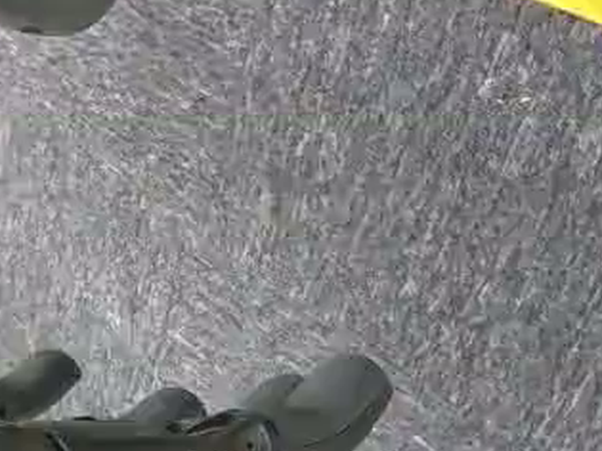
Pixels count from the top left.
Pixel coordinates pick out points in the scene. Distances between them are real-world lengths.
[request] Tell me the distance between pixel column 543, row 16 and pixel column 364, row 274. Round it.
[reply] A string stretched from pixel column 543, row 16 to pixel column 364, row 274 would measure 23 cm.
[request] Can you tell how far pixel column 543, row 16 is from the camera? Round it.
[reply] From the lens, pixel column 543, row 16 is about 56 cm away.
[request] Say which is more distant from the camera: pixel column 568, row 171 or pixel column 249, row 199.
[reply] Of pixel column 568, row 171 and pixel column 249, row 199, the one sitting further away is pixel column 249, row 199.
[request] How far back is pixel column 364, row 274 relative to pixel column 581, row 144, as seen by the camera? Round it.
[reply] Along the optical axis, pixel column 364, row 274 is offset behind pixel column 581, row 144 by 11 cm.
[request] What's the camera depth reading for pixel column 406, row 333? Round it.
[reply] Looking through the camera, pixel column 406, row 333 is about 66 cm away.
